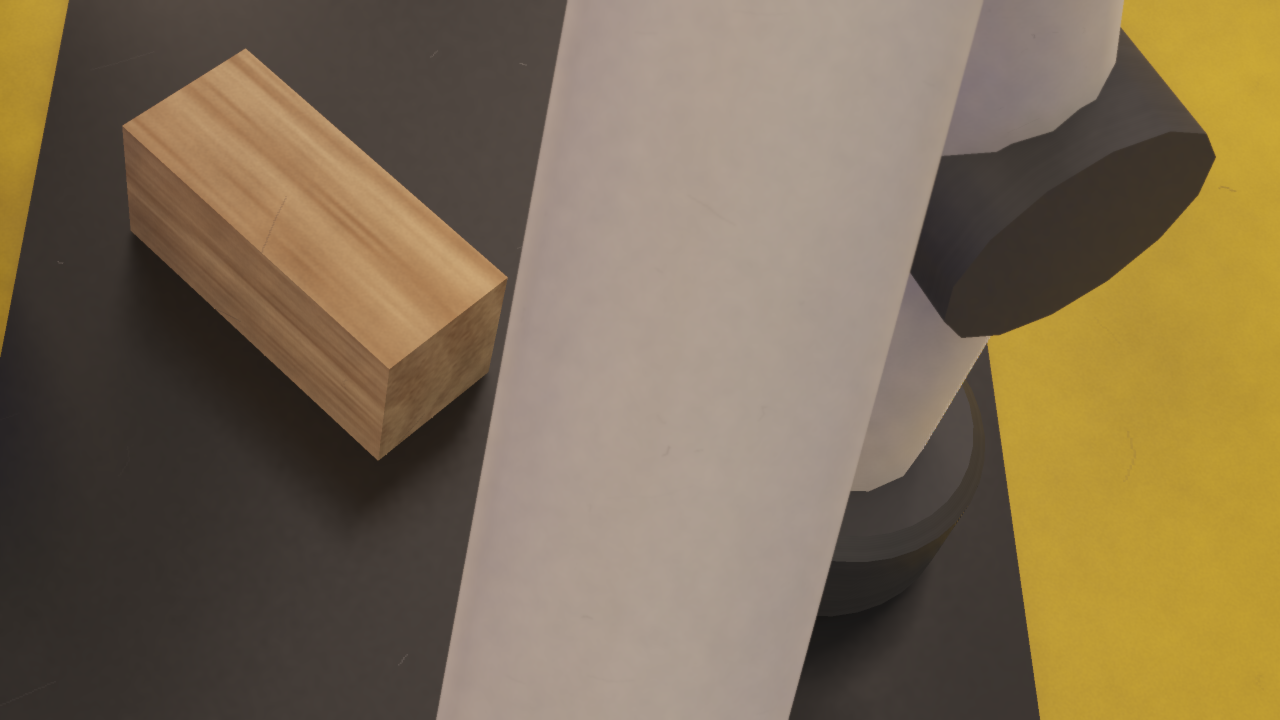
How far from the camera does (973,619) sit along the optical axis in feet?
1.422

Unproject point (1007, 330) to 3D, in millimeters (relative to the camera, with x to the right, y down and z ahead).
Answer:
(66, -5, 339)

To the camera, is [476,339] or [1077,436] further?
[1077,436]

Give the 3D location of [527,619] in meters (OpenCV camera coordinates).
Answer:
(-0.012, 0.028, 0.204)

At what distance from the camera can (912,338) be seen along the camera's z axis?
0.355m

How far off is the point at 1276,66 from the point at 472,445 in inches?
10.70

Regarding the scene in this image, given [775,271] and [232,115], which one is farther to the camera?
[232,115]

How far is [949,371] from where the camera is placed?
1.211 feet

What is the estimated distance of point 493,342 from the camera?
17.13 inches

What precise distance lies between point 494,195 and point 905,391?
5.66 inches

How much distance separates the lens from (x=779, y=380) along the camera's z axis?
0.189 m

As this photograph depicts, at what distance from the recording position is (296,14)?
1.623ft

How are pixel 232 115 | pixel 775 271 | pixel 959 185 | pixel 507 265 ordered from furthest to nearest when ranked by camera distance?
pixel 507 265
pixel 232 115
pixel 959 185
pixel 775 271

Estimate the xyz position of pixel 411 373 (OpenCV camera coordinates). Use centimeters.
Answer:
(-4.9, 0.3, 40.8)

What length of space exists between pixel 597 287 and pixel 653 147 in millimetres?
16

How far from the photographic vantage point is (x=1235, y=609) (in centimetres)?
44.9

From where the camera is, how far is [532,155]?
48.3 centimetres

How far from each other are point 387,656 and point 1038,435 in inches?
6.67

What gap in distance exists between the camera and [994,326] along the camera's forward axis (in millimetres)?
334

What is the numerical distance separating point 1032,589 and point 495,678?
10.10 inches

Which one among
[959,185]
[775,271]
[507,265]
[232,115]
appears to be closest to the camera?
[775,271]

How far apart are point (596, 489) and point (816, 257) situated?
0.110 ft

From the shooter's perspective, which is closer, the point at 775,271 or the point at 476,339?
the point at 775,271
